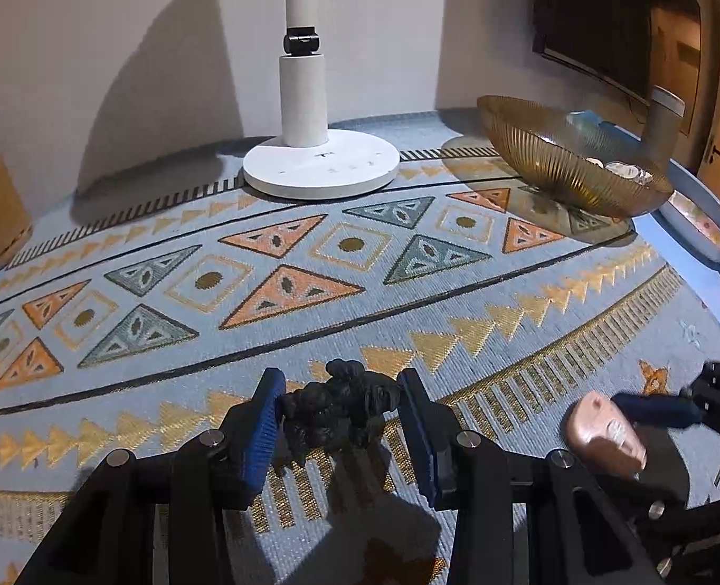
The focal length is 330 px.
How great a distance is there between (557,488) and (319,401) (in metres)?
0.079

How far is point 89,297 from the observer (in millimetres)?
176

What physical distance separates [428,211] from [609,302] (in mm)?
166

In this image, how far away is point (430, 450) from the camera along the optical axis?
7.6 cm

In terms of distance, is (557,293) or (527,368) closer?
(527,368)

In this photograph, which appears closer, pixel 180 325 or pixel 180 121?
pixel 180 325

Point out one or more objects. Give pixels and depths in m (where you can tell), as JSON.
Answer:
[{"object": "pink case", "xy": [605, 434]}, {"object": "gold ribbed bowl", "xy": [552, 173], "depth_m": 0.244}, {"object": "shallow dish", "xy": [695, 226]}, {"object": "patterned cloth", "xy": [288, 236], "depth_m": 0.228}, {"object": "black knobbly figurine", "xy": [335, 413], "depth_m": 0.108}]

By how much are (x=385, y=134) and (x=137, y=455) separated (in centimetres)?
41.6

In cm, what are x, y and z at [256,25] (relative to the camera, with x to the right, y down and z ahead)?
(-10.9, -29.9, 25.6)

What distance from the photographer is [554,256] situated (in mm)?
226

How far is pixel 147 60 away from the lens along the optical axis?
231mm

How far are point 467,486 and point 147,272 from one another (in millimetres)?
230

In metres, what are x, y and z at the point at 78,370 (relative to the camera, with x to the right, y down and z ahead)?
(-0.166, 0.047, 0.134)

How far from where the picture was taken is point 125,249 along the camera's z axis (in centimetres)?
21.6

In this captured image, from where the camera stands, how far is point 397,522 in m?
0.103

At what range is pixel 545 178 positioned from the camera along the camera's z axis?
10.21 inches

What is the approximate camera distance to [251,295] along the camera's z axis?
18.5cm

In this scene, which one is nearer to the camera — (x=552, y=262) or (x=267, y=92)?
(x=552, y=262)
